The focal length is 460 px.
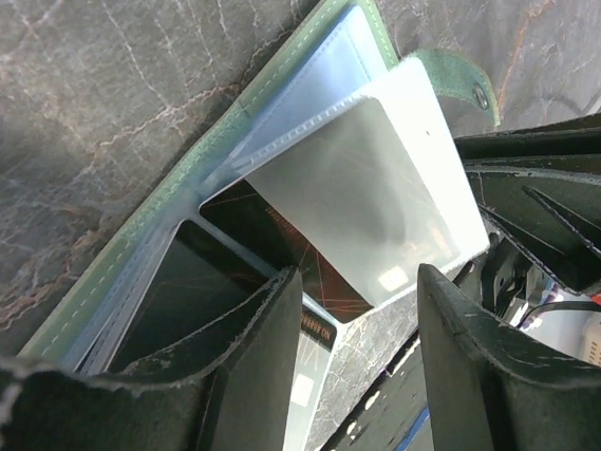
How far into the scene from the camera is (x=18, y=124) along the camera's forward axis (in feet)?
0.309

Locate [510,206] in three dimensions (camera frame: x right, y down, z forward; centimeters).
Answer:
(8.7, -0.8, 17.8)

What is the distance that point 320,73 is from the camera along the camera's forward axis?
0.454 ft

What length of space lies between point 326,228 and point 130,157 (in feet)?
0.205

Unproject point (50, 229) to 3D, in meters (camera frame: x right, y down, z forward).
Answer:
(-0.052, 0.001, 0.103)

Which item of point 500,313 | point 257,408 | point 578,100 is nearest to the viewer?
point 257,408

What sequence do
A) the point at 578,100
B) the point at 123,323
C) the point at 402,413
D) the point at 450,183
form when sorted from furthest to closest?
the point at 578,100 > the point at 402,413 > the point at 450,183 > the point at 123,323

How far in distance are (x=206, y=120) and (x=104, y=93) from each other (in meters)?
0.025

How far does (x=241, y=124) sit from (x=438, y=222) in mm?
74

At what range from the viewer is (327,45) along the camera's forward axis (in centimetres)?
13.9

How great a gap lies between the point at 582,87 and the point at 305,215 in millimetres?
319

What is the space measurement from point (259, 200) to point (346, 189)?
0.092ft

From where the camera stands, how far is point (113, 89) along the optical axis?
10.4 centimetres

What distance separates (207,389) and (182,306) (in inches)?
2.69

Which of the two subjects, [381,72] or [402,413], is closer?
[381,72]

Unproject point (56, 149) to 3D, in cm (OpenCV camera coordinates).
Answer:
(-4.9, -1.6, 10.0)

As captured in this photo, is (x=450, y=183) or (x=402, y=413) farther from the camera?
(x=402, y=413)

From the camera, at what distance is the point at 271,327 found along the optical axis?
0.103 meters

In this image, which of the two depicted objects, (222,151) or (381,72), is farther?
(381,72)

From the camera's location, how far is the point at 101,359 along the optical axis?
118 mm

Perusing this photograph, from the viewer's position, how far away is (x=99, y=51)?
0.100 m

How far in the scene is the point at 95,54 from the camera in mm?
100

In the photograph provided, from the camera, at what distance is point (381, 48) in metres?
0.157
